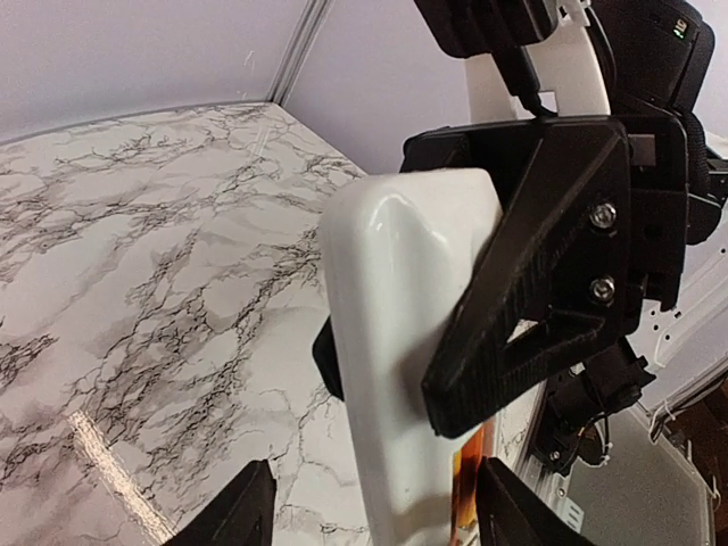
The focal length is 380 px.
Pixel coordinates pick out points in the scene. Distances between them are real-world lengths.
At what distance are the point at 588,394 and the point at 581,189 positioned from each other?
429 mm

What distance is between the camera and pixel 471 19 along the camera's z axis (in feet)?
0.273

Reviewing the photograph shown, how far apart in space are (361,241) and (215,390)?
275 mm

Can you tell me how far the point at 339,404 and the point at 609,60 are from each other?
0.319 meters

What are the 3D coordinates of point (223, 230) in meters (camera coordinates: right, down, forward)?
(-0.167, -0.058, 0.411)

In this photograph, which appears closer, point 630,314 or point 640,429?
point 630,314

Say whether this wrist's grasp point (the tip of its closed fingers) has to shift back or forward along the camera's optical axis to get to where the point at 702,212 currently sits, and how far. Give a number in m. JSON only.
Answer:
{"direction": "forward", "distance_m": 0.060}

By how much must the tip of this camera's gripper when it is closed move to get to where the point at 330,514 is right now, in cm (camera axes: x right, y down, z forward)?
(-3.2, 12.7, 16.5)

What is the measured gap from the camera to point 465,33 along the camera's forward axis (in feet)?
0.286

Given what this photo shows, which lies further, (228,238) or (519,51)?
(228,238)

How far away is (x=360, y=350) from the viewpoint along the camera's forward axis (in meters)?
0.066

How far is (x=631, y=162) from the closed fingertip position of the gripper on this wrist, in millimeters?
118

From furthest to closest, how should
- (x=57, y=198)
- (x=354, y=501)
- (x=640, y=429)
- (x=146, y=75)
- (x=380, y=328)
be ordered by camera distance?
(x=640, y=429), (x=146, y=75), (x=57, y=198), (x=354, y=501), (x=380, y=328)

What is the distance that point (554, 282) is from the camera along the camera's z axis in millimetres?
98

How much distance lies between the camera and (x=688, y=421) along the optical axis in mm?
540

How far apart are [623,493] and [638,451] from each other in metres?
0.119

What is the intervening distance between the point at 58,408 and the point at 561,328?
312mm

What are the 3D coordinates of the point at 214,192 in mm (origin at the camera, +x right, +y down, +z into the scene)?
(-197, -111, 448)

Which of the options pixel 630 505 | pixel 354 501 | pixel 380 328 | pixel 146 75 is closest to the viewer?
pixel 380 328

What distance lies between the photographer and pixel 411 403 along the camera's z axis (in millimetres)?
69

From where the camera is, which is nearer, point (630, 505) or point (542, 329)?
point (542, 329)

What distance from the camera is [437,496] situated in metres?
0.080

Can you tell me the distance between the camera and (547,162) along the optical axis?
80 mm

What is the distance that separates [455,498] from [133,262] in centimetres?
35.5

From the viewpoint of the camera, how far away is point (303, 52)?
2.273 ft

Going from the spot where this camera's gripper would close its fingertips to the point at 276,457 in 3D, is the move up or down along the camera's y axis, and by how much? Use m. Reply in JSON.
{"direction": "down", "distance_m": 0.085}

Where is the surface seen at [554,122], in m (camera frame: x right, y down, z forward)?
(0.050, -0.043, 0.090)
